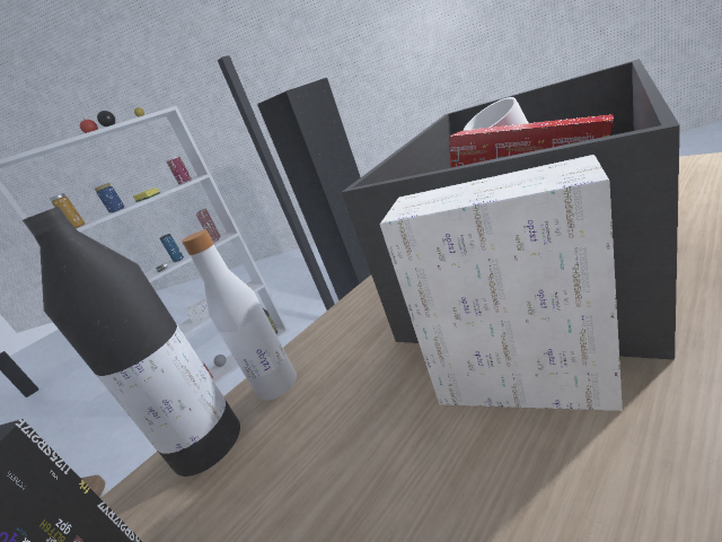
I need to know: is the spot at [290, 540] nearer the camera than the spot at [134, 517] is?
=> yep
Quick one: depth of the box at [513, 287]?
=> about 31 centimetres
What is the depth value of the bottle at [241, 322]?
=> about 46 centimetres
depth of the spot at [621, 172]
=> about 30 centimetres
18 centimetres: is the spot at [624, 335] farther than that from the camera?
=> yep
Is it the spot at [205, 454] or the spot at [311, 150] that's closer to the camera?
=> the spot at [205, 454]
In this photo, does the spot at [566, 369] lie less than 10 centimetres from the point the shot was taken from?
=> nope
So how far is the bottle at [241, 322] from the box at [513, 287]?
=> about 31 centimetres
